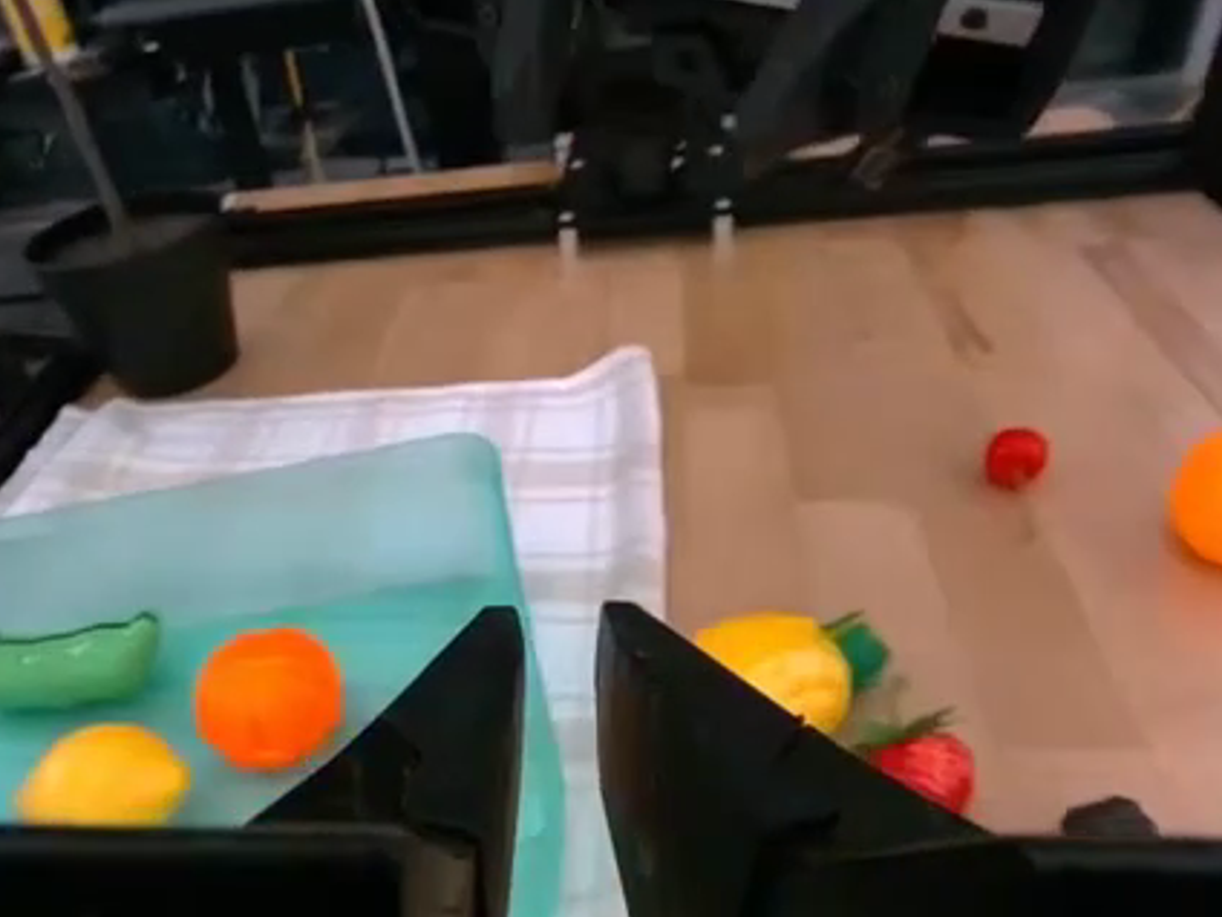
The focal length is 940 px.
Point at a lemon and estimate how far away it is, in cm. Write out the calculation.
Position in the image: (102, 782)
Endpoints: (30, 775), (191, 775)
Size in pixels = 191 − 30 = 161 px
Actual size ≈ 5.3 cm
Distance = focal length × actual size / size in pixels = 940 × 5.3 / 161 = 30.9 cm
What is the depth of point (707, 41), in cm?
28.3
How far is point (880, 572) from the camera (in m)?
0.37
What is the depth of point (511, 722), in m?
0.08
